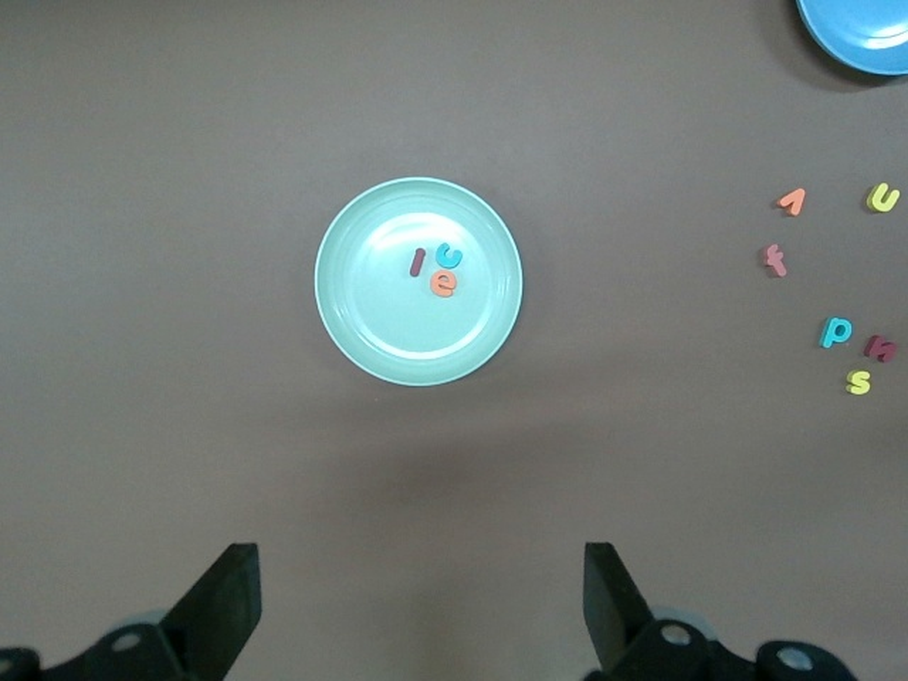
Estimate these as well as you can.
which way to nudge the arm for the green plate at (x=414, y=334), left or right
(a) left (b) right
(a)
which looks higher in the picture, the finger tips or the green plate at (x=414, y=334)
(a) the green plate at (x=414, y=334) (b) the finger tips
(a)
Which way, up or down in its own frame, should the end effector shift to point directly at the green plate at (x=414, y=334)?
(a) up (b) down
(a)
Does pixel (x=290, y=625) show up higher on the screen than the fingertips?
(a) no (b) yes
(a)
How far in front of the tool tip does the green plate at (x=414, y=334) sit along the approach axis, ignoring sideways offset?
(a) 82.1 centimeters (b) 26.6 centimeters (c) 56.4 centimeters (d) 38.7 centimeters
(d)
